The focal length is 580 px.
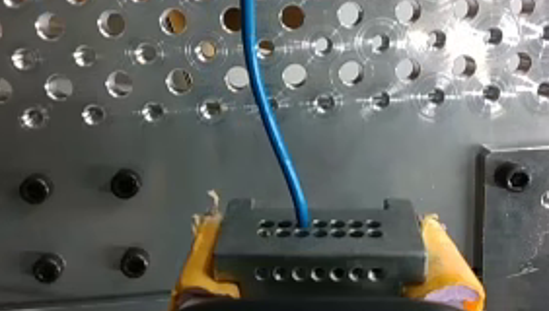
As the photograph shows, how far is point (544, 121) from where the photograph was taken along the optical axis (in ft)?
0.692

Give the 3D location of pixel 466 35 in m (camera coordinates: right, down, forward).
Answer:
(0.067, -0.042, 0.203)

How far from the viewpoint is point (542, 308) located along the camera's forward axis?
0.225m

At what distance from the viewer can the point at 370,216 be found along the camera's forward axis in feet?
0.404

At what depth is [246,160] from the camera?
212mm

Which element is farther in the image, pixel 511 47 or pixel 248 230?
pixel 511 47

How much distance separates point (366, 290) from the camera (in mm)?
112

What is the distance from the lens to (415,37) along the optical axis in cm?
20.2

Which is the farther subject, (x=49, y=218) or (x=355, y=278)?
(x=49, y=218)

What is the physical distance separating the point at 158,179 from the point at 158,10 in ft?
0.193

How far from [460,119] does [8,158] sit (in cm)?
16.0

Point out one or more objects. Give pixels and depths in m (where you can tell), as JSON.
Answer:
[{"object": "blue cable", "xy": [256, 74]}, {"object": "dark connector", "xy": [320, 245], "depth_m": 0.113}]

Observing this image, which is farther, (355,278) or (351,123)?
(351,123)

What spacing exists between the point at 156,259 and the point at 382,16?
0.394ft

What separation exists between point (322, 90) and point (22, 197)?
110 millimetres

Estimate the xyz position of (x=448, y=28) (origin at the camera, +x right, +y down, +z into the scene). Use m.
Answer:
(0.061, -0.045, 0.202)

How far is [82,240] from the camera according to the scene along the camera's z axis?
0.714 ft

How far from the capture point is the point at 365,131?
210 mm
